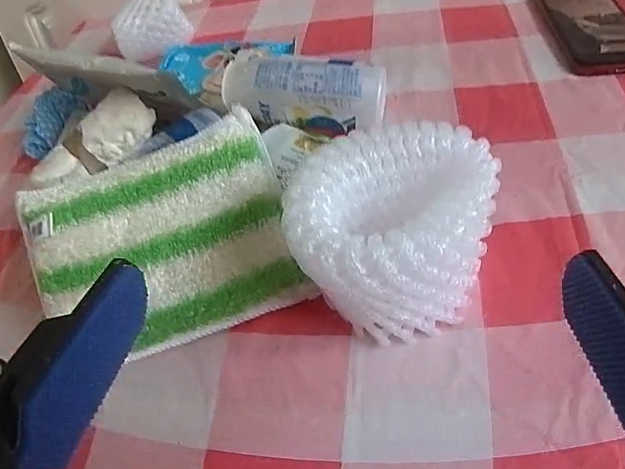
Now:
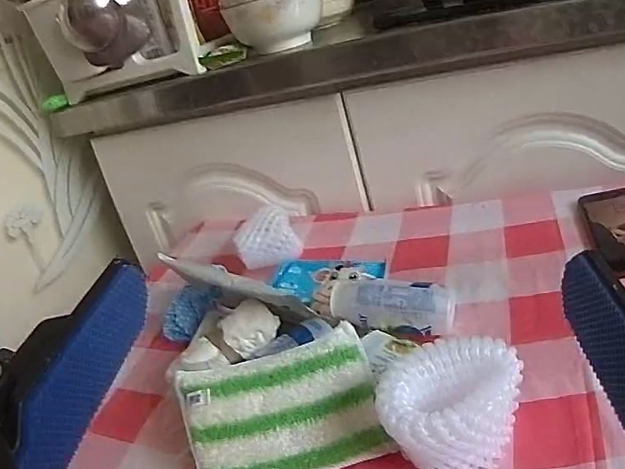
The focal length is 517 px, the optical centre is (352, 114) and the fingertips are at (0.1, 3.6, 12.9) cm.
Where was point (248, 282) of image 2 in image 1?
[112, 62]
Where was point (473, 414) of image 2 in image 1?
[434, 240]
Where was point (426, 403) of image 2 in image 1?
[358, 222]
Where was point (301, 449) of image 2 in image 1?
[182, 296]
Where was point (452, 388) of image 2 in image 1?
[394, 199]
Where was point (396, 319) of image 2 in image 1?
[309, 107]
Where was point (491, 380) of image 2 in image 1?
[456, 187]
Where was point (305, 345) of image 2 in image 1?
[184, 142]
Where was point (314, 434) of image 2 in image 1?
[198, 273]
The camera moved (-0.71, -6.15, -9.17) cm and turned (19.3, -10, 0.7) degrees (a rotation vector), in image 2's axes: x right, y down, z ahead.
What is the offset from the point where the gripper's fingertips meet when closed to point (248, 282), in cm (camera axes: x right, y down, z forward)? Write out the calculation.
Same point in image 1: (112, 62)
Lens distortion: too large to triangulate
Depth by eye: about 36.8 cm
Right of the camera: about -7.8 cm
Down from the camera: about 12.6 cm
From the fingertips = (right, down, depth) - fingertips = (-7.8, 12.6, 36.8) - (0.1, 3.6, 12.9) = (-7.9, 9.0, 23.9) cm
Between the fingers? no
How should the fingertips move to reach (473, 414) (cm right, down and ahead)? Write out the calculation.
Same point in image 1: (434, 240)
Lens distortion: too large to triangulate
Depth by eye: about 22.9 cm
Right of the camera: about 6.2 cm
Down from the camera: about 15.5 cm
From the fingertips = (right, down, depth) - fingertips = (6.2, 15.5, 22.9) - (0.1, 3.6, 12.9) = (6.1, 11.9, 10.0) cm
Between the fingers? no
